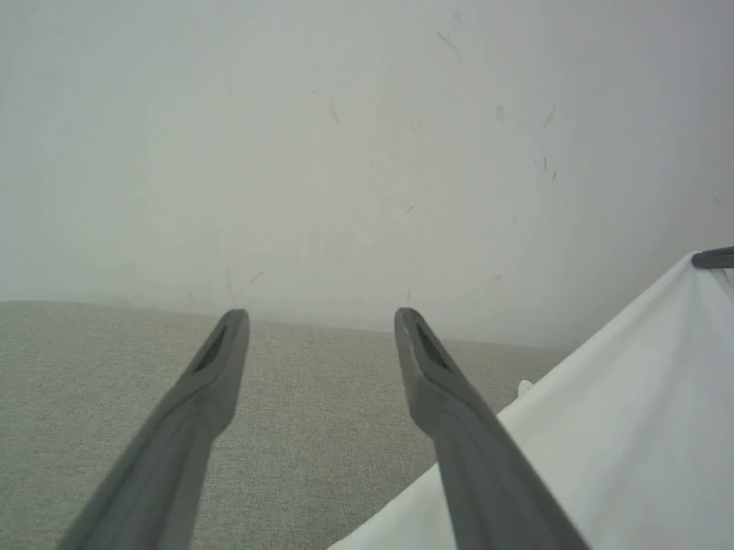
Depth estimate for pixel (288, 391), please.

About 12.0 inches

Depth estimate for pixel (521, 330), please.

About 24.7 inches

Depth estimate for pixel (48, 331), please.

About 12.9 inches

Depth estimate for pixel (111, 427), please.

About 9.4 inches

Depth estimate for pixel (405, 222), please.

About 20.6 inches

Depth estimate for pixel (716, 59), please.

About 18.4 inches

